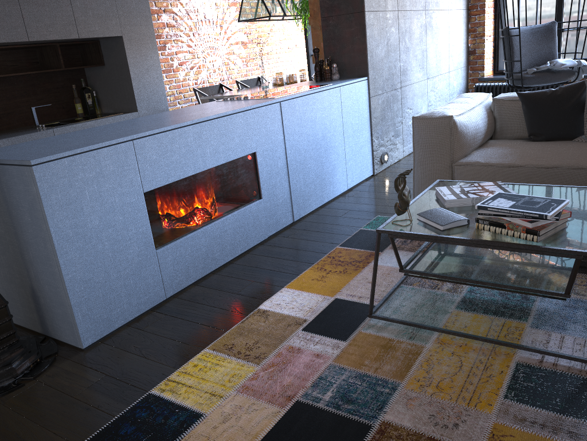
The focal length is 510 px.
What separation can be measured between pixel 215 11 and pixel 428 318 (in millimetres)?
5989

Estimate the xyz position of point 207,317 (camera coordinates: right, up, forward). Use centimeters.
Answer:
(-40, -44, 236)

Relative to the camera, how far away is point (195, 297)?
2.58m

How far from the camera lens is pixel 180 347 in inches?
84.4

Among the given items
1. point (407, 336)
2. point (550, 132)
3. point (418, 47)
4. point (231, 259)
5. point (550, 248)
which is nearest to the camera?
point (550, 248)

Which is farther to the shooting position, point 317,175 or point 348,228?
point 317,175

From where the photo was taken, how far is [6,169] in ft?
6.68

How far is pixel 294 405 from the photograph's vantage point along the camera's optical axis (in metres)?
1.70

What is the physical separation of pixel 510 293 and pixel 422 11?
12.1 ft

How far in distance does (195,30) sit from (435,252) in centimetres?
542

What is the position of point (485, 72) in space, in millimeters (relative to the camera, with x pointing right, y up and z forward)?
(2422, 1901, 6403)

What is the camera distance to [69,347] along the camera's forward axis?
224 cm

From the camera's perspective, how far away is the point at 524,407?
1.58 m

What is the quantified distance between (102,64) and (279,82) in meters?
1.98

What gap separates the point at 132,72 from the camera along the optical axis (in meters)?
5.01

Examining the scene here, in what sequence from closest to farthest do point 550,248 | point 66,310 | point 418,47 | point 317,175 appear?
point 550,248 → point 66,310 → point 317,175 → point 418,47

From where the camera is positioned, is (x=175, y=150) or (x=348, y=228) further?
(x=348, y=228)

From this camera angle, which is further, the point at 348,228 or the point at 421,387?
the point at 348,228

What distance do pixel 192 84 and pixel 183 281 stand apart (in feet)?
15.1

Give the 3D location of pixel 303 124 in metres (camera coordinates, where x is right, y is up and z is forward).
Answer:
(0.07, 0.68, 3.46)

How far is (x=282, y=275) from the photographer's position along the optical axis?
2.71 meters

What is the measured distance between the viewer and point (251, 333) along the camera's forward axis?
7.11 feet

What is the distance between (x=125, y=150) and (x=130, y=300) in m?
0.69
